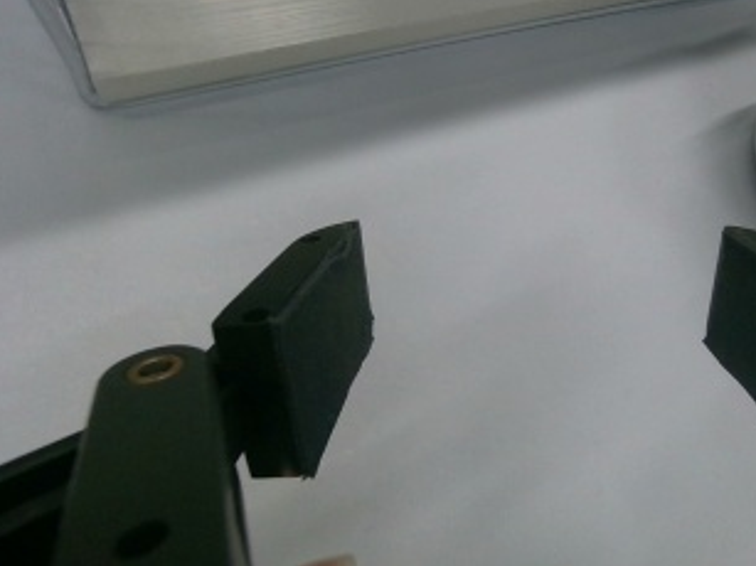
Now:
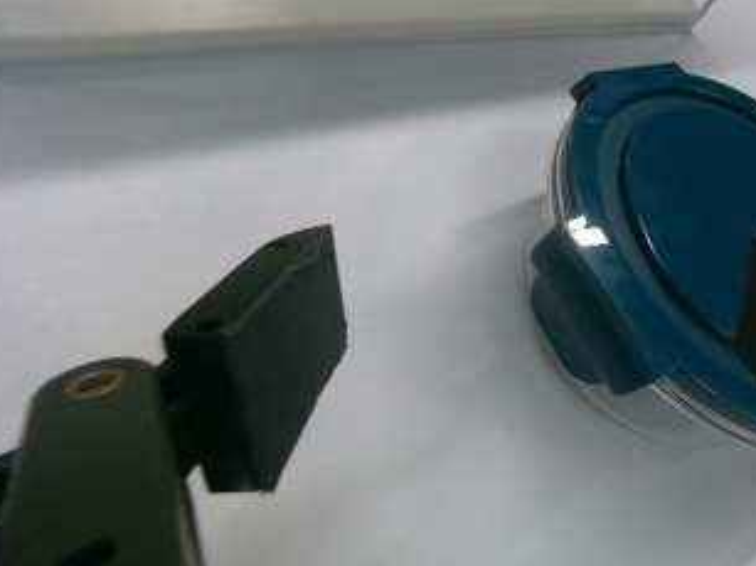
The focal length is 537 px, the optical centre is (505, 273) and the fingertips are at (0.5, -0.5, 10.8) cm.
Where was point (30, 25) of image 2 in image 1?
[143, 62]
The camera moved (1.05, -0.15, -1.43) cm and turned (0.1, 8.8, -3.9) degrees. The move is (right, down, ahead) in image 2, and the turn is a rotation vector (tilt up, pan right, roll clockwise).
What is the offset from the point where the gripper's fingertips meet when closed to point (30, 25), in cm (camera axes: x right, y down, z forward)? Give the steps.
Match in image 1: (143, 62)
Lens distortion: small, but the shift is too small to rely on once the turn is undone
Depth by eye ≈ 18.0 cm
Right of the camera ≈ -16.1 cm
Down from the camera ≈ -8.4 cm
Offset = (right, down, depth) - fingertips = (-16.1, -8.4, 18.0) - (0.5, -0.5, 10.8) = (-16.6, -7.9, 7.2) cm
Between the fingers? no
